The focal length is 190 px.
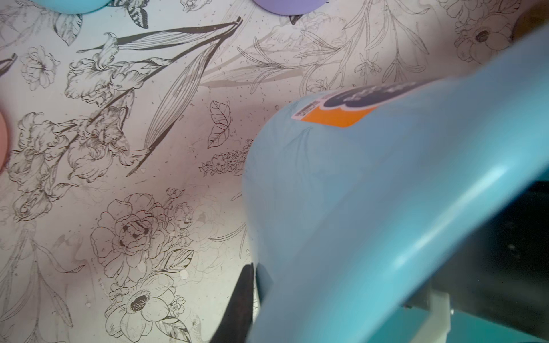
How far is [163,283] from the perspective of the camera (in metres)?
0.252

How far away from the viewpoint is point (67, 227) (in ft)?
0.852

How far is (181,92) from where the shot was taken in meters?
0.280

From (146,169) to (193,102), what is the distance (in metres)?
0.109

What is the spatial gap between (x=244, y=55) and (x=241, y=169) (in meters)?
0.161

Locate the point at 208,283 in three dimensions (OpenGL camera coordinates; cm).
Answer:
(-7.5, -14.1, -25.2)

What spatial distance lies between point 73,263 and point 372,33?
0.521 m

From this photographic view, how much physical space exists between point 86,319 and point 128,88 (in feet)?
0.967

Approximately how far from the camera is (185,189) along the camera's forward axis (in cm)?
26.5

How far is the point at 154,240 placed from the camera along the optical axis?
0.845 feet

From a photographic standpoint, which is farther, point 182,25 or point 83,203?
point 182,25

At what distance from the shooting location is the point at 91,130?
27.4cm

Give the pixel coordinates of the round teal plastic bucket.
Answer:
(356,193)

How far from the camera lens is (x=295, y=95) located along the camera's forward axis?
0.280 meters

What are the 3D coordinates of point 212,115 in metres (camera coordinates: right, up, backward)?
(-0.077, 0.071, -0.276)

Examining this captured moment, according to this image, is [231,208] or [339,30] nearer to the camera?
[231,208]

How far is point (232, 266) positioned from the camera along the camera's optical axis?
0.254 m

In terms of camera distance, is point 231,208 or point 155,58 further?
point 155,58
